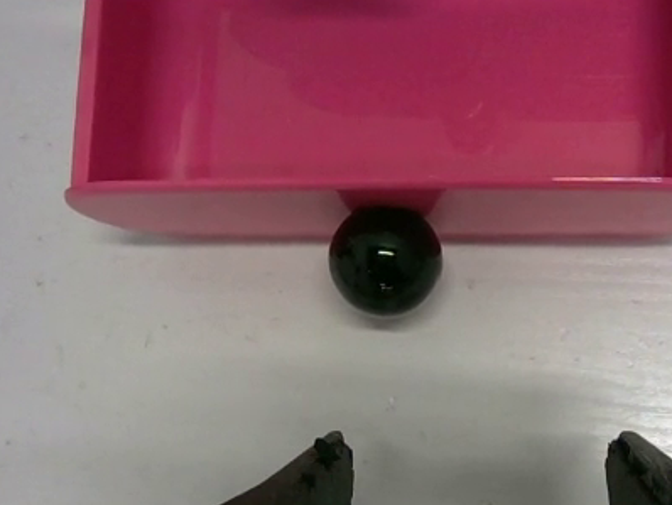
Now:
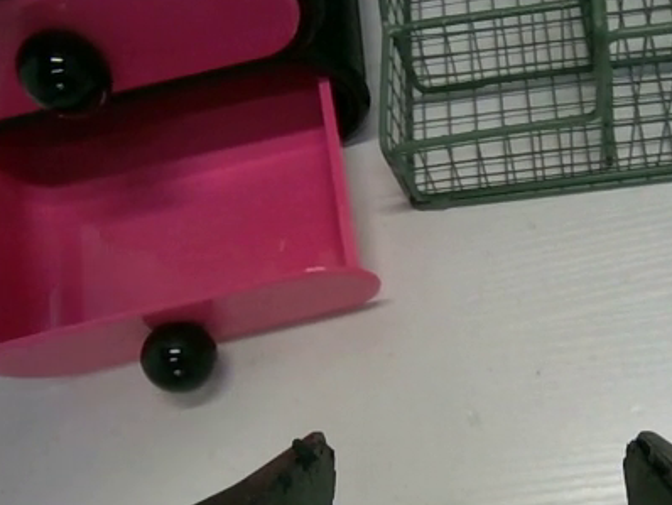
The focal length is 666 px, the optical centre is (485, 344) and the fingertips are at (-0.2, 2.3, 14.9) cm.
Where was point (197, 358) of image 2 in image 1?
[413, 269]
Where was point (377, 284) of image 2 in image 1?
out of view
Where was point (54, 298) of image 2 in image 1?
[190, 117]
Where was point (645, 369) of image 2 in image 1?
out of view
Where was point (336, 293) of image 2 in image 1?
[651, 215]
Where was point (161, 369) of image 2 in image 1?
[362, 276]
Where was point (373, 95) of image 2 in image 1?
out of view
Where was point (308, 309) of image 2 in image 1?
[586, 227]
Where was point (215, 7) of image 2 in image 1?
out of view
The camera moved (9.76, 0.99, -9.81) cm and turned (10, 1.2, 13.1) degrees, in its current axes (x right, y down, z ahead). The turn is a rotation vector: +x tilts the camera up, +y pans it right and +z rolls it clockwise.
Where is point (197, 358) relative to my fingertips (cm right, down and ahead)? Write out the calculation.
In image 1: (413, 269)
Lens distortion: small
Corrected for the turn = (413, 269) rotated by (-10, -1.2, -13.1) degrees = (397, 404)
Shift in x = 397 - 197 = 200 px
Pixels from centre = 397 - 485 = -88 px
Depth = (focal length · move right - pixels from centre · move ahead) / shift = (666 · 9.76 - (-88) · (-9.81)) / 200 = (6500.16 - 863.28) / 200 = 5636.88 / 200 = 28.2 cm
Right of the camera = (x - centre x) · depth / focal length = (197 - 485) · 28.2 / 666 = -12.2 cm
Down from the camera = (y - centre y) · depth / focal length = (358 - 344) · 28.2 / 666 = 0.6 cm
Offset = (right, down, depth) - fingertips = (-12.2, 0.6, 28.2) - (-0.2, 2.3, 14.9) = (-12.0, -1.7, 13.3) cm
If I closed now, would that point be between the fingertips? no
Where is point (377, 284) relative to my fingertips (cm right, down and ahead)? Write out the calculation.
In image 1: out of view, so can't triangulate
Depth ≈ 28.0 cm
Right of the camera = (x - centre x) · depth / focal length = (377 - 485) · 28.0 / 666 = -4.5 cm
Down from the camera = (y - centre y) · depth / focal length = (284 - 344) · 28.0 / 666 = -2.5 cm
Offset = (right, down, depth) - fingertips = (-4.5, -2.5, 28.0) - (-0.2, 2.3, 14.9) = (-4.3, -4.8, 13.1) cm
If I closed now, would that point be between the fingertips? no
